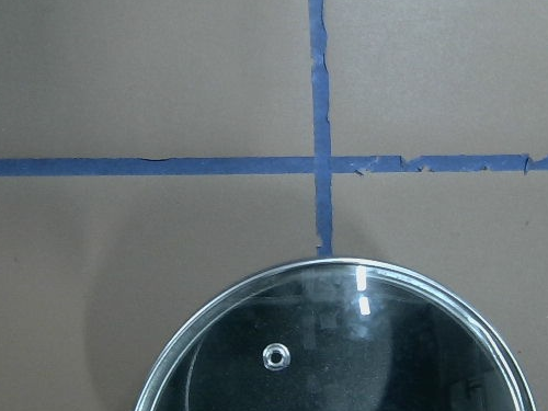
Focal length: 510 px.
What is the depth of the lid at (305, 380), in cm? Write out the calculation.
Physical size ~ 17.3 cm
Edge pixels: (148, 380), (523, 380)
Size in the image = 523 - 148 = 375 px
Distance from the camera = focal length * physical size / size in the image = 510 * 17.3 / 375 = 23.5 cm
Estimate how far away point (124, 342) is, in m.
0.29
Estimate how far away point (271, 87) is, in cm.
29.5
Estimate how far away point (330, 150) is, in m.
0.30
